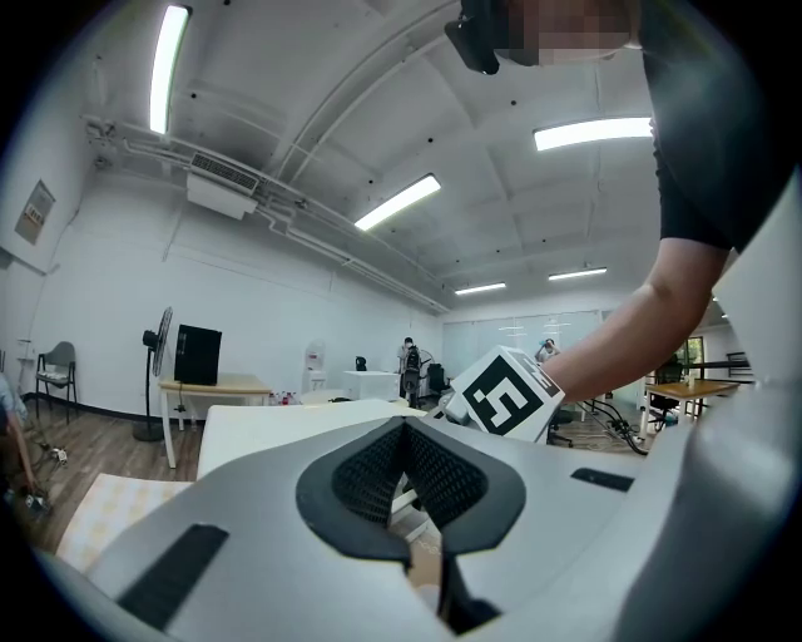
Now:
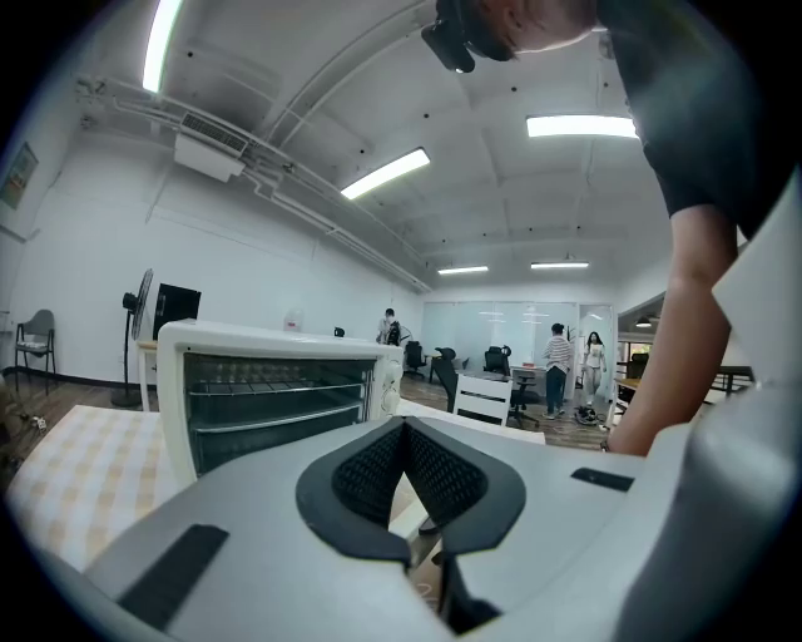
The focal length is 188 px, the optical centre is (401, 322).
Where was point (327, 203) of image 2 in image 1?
[341, 235]
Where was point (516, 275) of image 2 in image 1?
[534, 288]
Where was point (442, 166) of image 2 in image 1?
[452, 188]
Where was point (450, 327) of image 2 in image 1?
[471, 347]
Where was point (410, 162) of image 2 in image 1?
[420, 189]
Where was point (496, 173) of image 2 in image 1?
[505, 190]
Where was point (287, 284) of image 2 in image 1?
[307, 316]
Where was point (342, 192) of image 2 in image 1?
[355, 224]
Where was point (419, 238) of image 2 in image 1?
[433, 261]
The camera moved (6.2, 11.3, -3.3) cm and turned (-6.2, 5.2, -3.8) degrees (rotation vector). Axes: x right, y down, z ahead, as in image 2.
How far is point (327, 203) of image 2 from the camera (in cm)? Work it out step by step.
In image 1: (341, 235)
Lens distortion: too large to triangulate
Estimated depth: about 303.9 cm
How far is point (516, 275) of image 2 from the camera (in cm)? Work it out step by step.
In image 1: (534, 288)
Lens distortion: too large to triangulate
Estimated depth: about 451.8 cm
